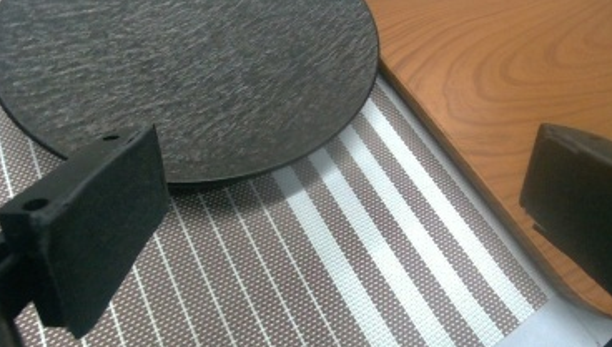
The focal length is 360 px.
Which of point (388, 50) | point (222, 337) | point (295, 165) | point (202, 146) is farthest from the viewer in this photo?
point (388, 50)

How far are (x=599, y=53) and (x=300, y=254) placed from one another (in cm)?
27.2

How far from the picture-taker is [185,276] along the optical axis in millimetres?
161

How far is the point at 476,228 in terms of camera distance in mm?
187

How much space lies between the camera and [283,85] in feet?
0.66

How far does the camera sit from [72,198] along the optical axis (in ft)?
0.20

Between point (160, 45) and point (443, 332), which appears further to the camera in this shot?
point (160, 45)

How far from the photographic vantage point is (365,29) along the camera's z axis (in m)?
0.22

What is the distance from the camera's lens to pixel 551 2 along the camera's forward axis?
283mm

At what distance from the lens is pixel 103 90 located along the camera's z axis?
18.5cm

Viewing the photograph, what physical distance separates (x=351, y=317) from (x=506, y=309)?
7.6cm

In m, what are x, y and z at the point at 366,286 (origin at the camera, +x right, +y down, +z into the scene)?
(0.028, 0.052, 0.167)

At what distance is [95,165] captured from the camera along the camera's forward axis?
0.07 meters

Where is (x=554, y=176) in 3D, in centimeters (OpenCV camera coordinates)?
(5.6, 0.1, 7.9)

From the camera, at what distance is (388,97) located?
0.22m

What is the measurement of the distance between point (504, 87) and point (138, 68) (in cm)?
22.5

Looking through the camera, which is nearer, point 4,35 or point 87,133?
point 87,133

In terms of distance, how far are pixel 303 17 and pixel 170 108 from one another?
105 mm

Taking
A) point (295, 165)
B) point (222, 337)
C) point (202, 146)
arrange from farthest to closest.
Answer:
point (295, 165) > point (202, 146) > point (222, 337)

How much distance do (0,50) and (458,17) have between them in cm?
28.3

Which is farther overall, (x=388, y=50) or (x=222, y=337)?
(x=388, y=50)

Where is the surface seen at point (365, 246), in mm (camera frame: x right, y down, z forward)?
(29, 36, 176)

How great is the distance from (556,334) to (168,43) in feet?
0.83
